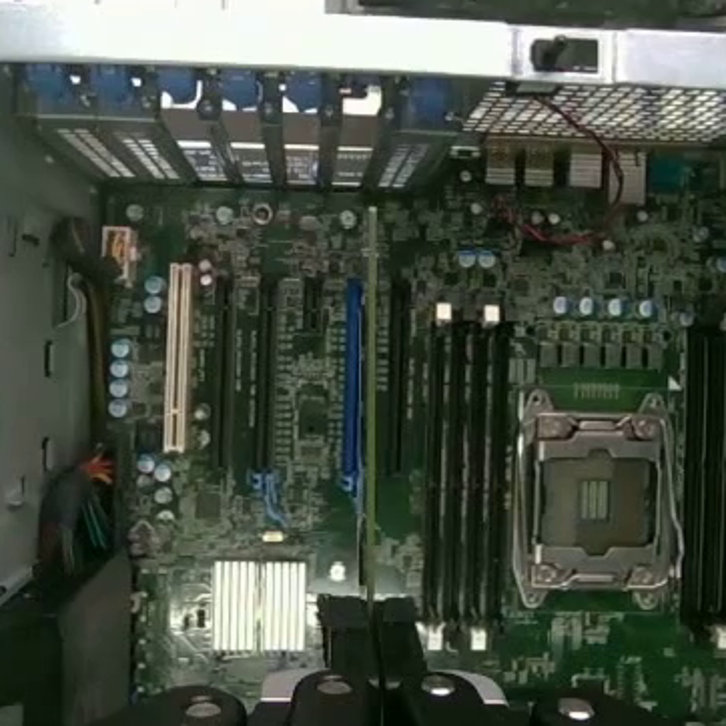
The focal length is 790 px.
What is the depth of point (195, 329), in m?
0.371
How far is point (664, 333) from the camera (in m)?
0.377
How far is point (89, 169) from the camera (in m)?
0.340
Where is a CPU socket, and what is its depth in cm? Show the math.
Pixel: (594, 500)
Opposite edges: (598, 414), (598, 588)
Span in pixels = 588 - 414 = 174 px
Real span ≈ 8.2 cm
Distance from the camera = focal length * real span / span in pixels = 790 * 8.2 / 174 = 37.2 cm
